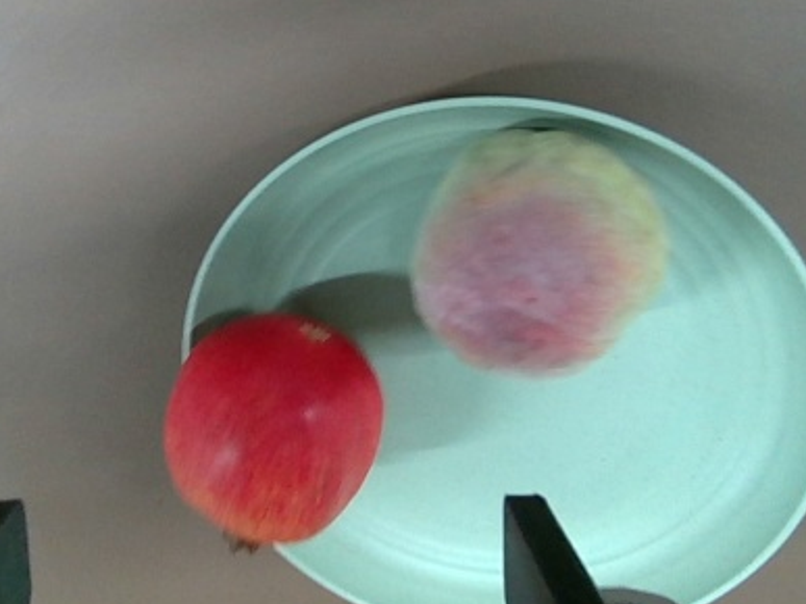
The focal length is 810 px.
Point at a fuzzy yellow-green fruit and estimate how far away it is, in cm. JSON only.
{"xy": [538, 250], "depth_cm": 23.1}
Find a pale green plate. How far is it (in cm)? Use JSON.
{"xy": [732, 488], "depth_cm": 29.5}
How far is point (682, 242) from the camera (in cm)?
27.5
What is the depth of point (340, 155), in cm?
28.5
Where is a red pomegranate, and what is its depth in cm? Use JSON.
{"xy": [273, 432], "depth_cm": 27.0}
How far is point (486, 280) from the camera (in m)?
0.237
